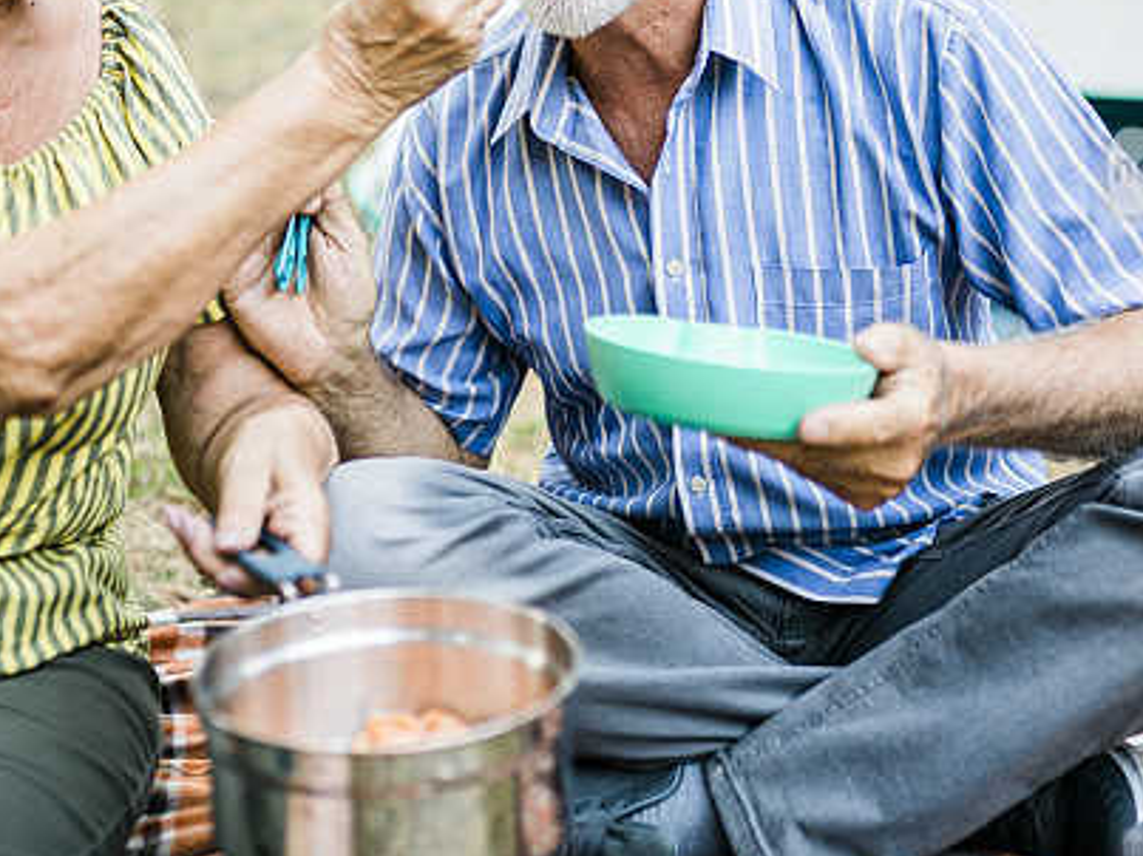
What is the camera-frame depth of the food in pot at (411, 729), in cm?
163.7
